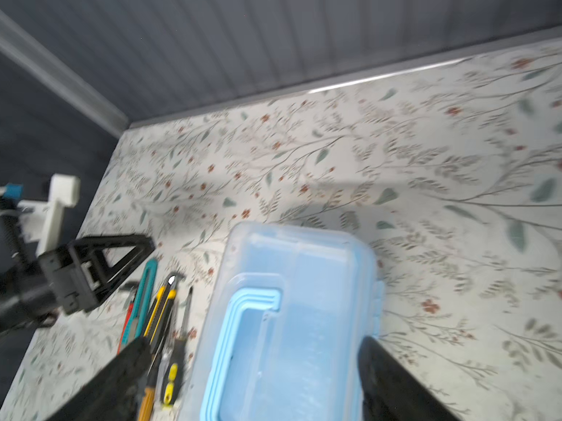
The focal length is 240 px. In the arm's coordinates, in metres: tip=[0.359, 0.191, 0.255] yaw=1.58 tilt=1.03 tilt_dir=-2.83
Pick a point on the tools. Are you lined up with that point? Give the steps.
Tools: pixel (161, 308)
Spot straight below the gripper: (344, 350)
Error right in the image ≈ -0.288 m
Error up in the image ≈ 0.062 m
Image right, in the arm's axes = (cos(yaw), sin(yaw)) = (cos(1.58), sin(1.58)) = (-0.009, 1.000)
Image up, in the arm's axes = (-sin(yaw), cos(yaw)) = (-1.000, -0.009)
Move = error right × image right + error up × image up = -0.288 × (-0.009, 1.000) + 0.062 × (-1.000, -0.009) = (-0.059, -0.289) m
New position = tip + move = (0.359, 0.191) + (-0.059, -0.289) = (0.300, -0.098) m
Distance to move = √((-0.059)² + (-0.289)²) = 0.295 m
Lined up (within 0.02 m)? 0.295 ≥ 0.02, so no
